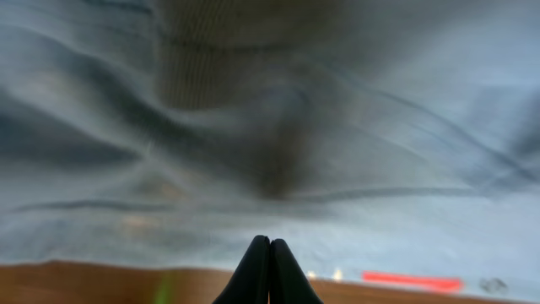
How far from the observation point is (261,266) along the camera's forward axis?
0.232ft

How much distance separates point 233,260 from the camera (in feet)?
0.498
